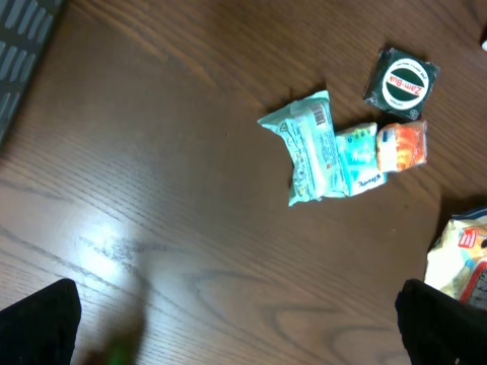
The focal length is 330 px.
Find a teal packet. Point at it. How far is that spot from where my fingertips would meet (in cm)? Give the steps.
Where the fingertips would meet: pixel (232, 299), depth ≈ 9.5 cm
Teal packet: pixel (299, 122), depth ≈ 34.5 cm
Ahead = object depth − fingertip depth = 34.5 − 9.5 = 25.0 cm
Right of the fingertips ≈ 6.8 cm
Down from the fingertips ≈ -9.8 cm
Distance = √(ahead² + right² + down²) = √(25.0² + 6.8² + (-9.8)²) = 27.7 cm
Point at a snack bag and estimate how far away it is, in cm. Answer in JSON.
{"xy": [473, 257], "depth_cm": 43.6}
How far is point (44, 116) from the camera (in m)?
0.331
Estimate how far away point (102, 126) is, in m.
0.343
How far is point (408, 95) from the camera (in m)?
0.369
